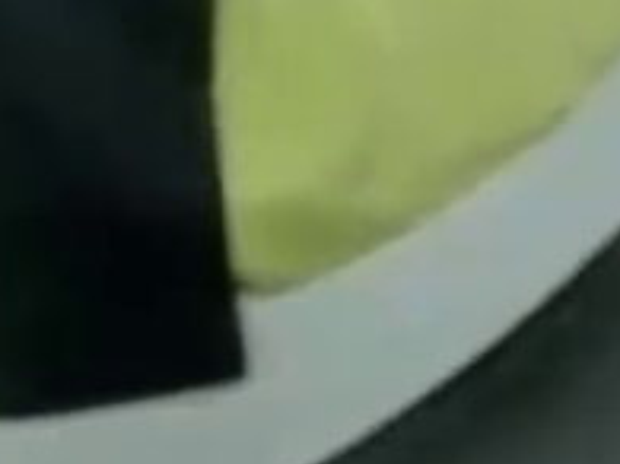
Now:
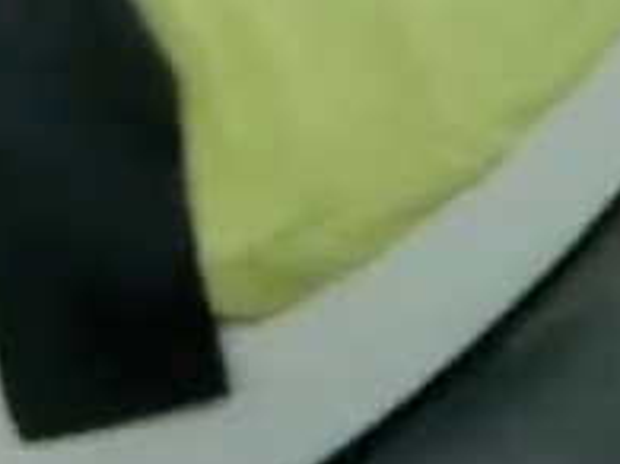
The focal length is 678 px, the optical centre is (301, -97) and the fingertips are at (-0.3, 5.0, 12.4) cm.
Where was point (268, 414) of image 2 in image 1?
[285, 401]
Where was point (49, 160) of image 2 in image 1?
[47, 58]
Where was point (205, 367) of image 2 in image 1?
[220, 341]
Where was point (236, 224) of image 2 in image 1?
[269, 164]
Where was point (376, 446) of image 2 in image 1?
[376, 444]
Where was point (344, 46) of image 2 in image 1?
out of view
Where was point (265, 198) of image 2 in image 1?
[305, 133]
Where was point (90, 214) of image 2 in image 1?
[91, 134]
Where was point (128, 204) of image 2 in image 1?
[143, 129]
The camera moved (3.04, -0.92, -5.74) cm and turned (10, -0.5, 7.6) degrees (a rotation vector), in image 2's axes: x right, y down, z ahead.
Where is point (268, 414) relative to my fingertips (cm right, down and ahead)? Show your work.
Same point in image 1: (285, 401)
Lens distortion: too large to triangulate
Depth ≈ 20.2 cm
Right of the camera ≈ -1.3 cm
Down from the camera ≈ 19.4 cm
From the fingertips = (right, down, depth) − fingertips = (-1.3, 19.4, 20.2) − (-0.3, 5.0, 12.4) = (-1.0, 14.4, 7.8) cm
Would closing now pinch that exact spot? no
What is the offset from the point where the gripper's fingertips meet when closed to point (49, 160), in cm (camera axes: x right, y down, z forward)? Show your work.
Same point in image 1: (47, 58)
Lens distortion: too large to triangulate
Depth ≈ 25.2 cm
Right of the camera ≈ -10.4 cm
Down from the camera ≈ 10.7 cm
From the fingertips = (right, down, depth) − fingertips = (-10.4, 10.7, 25.2) − (-0.3, 5.0, 12.4) = (-10.1, 5.7, 12.8) cm
Would closing now pinch that exact spot? no
